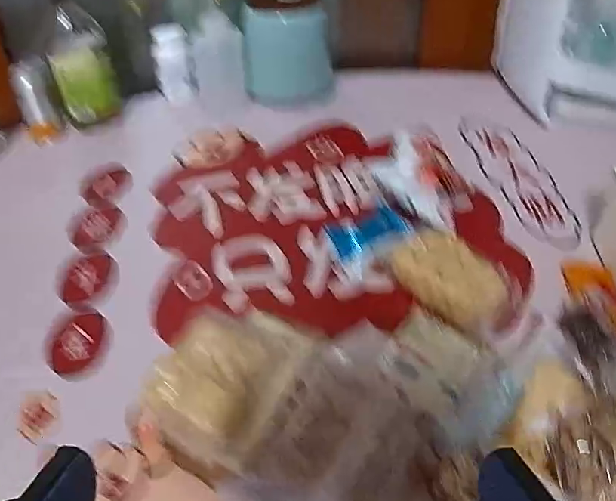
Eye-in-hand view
Measured in 3D, the distance from pixel column 132, row 403 to pixel column 72, row 3 is 45.9 centimeters.
Of pixel column 72, row 3 and pixel column 103, row 91, the shallower in depth is pixel column 72, row 3.
Of pixel column 20, row 371 and pixel column 81, row 51, the camera is farther from pixel column 81, row 51.
Seen from the camera, of pixel column 132, row 403 and pixel column 69, row 128 the further one is pixel column 69, row 128.
From the viewpoint of this photo, pixel column 551, row 175 is 47.8 centimeters away.
